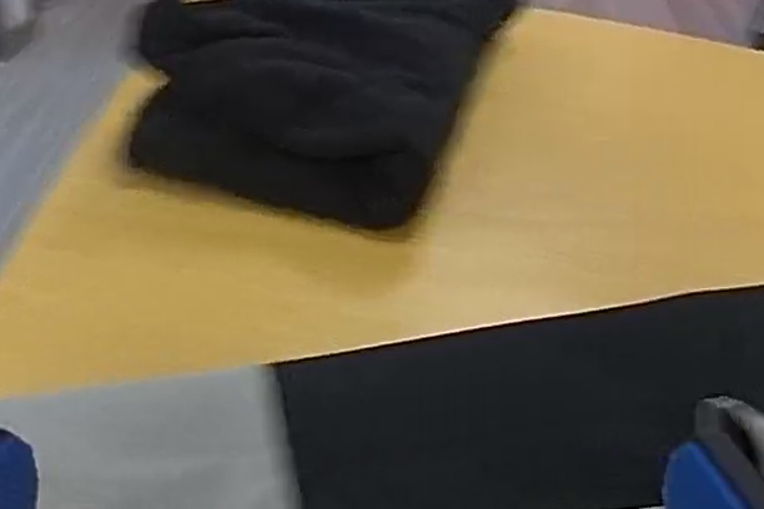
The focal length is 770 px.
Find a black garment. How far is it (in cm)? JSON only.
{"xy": [313, 92], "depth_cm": 57.4}
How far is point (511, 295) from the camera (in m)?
0.543
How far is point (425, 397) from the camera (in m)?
0.447
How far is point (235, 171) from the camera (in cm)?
58.6
